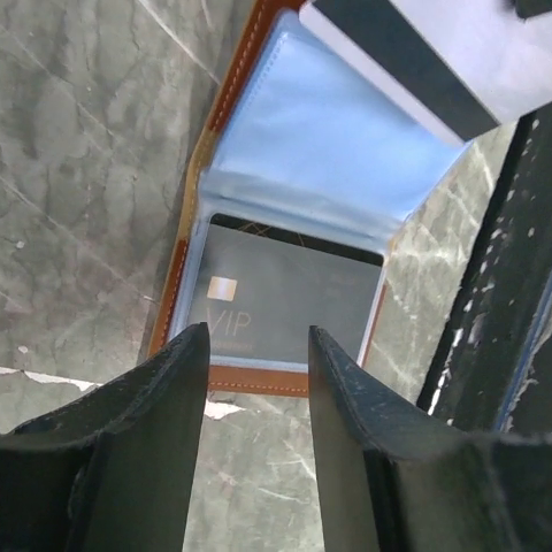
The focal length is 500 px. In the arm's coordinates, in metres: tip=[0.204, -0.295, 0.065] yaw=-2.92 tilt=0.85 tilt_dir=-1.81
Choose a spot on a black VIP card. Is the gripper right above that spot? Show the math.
Black VIP card: pixel (284, 282)
Going straight down, the gripper lands at: (209, 308)
Offset right in the image ≈ 0.033 m
Offset up in the image ≈ 0.008 m
Image right, in the arm's axes = (cos(yaw), sin(yaw)) = (cos(-2.92), sin(-2.92)) = (-0.976, -0.220)
Image up, in the arm's axes = (-sin(yaw), cos(yaw)) = (0.220, -0.976)
Move = offset right × image right + offset up × image up = 0.033 × (-0.976, -0.220) + 0.008 × (0.220, -0.976) = (-0.030, -0.015) m
Target = tip + move = (0.204, -0.295) + (-0.030, -0.015) = (0.174, -0.310) m
Distance to move = √((-0.030)² + (-0.015)²) = 0.034 m
Lined up (within 0.02 m)? 0.034 ≥ 0.02, so no
